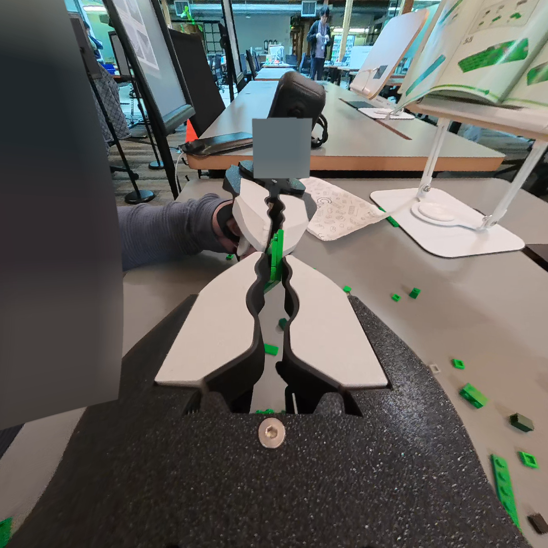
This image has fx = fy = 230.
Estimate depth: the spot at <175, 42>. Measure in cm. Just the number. 69.7
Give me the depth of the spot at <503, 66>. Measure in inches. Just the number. 10.4
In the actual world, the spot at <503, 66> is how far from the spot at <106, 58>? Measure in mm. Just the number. 5223
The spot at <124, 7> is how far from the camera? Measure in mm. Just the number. 345
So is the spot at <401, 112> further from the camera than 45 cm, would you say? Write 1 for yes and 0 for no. 1
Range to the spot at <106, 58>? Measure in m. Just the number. 3.480
